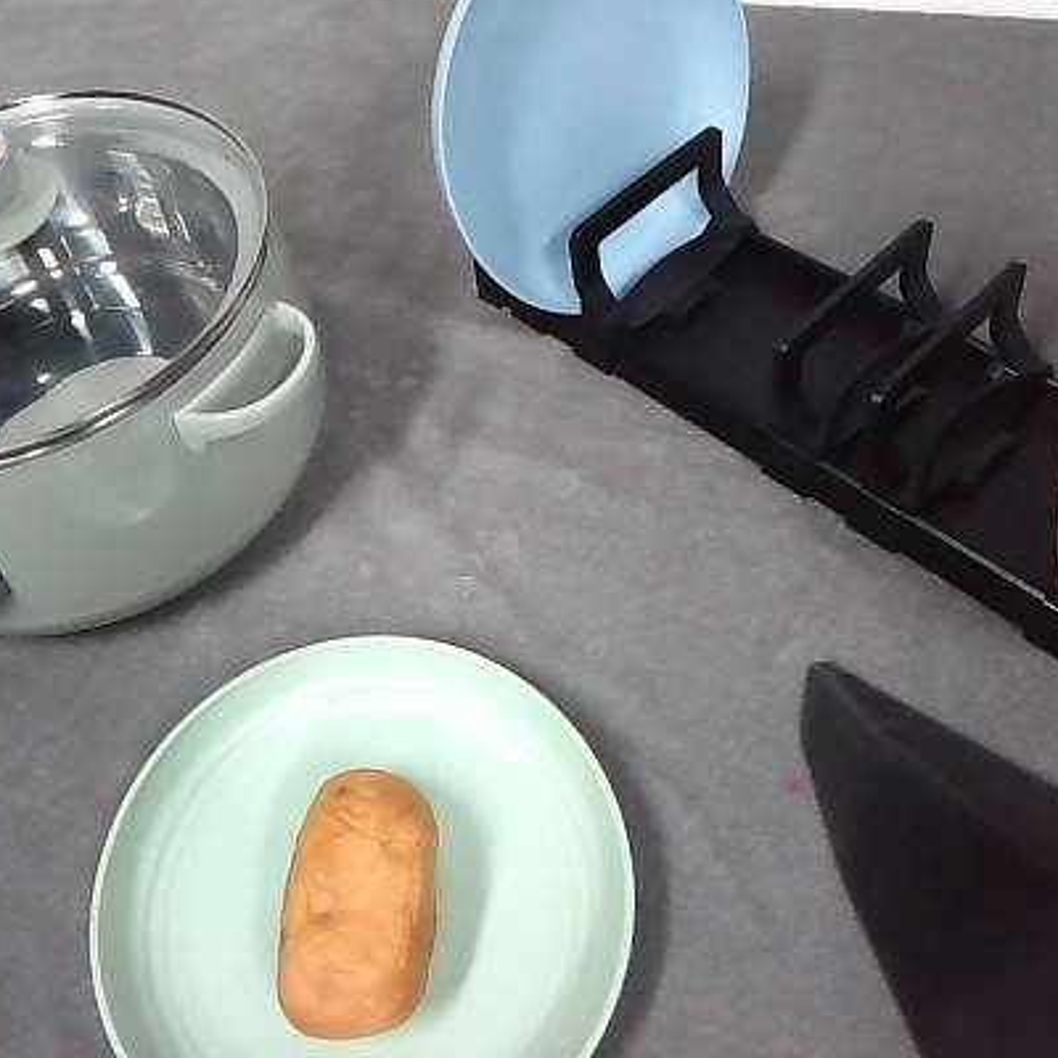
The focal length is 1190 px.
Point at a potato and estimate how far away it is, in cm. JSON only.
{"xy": [358, 924], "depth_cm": 39.9}
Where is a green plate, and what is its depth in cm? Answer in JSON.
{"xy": [535, 853], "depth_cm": 45.3}
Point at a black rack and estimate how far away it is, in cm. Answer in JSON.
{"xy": [887, 435], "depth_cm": 50.7}
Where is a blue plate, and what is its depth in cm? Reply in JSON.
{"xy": [599, 38], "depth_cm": 59.7}
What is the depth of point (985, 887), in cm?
8.3
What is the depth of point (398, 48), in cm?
83.8
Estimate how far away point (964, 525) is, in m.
0.512
